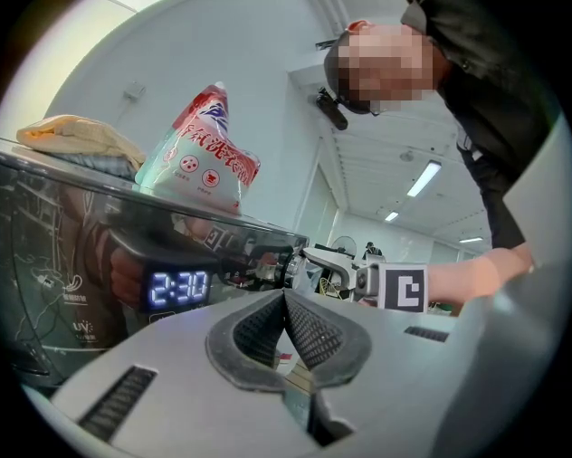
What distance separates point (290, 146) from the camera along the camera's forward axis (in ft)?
4.415

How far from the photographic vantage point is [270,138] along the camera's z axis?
3.474 feet

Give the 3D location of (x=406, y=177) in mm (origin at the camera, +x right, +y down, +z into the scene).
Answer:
(2476, -1031, 2162)

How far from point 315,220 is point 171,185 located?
123.51 inches

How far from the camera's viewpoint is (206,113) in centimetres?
15.0

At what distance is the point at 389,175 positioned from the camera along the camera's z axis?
2.382 metres

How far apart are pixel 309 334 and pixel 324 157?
2759mm

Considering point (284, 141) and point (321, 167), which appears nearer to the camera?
point (284, 141)

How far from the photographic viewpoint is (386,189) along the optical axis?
2960 mm

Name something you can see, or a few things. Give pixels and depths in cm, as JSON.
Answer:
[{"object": "lit display", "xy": [179, 289], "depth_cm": 7.1}, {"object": "red-and-white printed bag", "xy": [203, 163], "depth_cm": 14.5}]

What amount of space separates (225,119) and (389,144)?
2.533 meters

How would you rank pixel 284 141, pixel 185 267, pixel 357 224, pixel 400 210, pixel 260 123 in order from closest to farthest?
1. pixel 185 267
2. pixel 260 123
3. pixel 284 141
4. pixel 400 210
5. pixel 357 224

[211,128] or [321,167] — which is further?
[321,167]

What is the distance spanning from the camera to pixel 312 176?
195.9 cm

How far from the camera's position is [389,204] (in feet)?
11.891

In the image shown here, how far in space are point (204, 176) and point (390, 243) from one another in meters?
5.878

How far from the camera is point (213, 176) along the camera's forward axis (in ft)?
0.517

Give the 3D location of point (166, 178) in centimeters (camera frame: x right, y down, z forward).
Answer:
(-13.9, -5.8, 12.2)
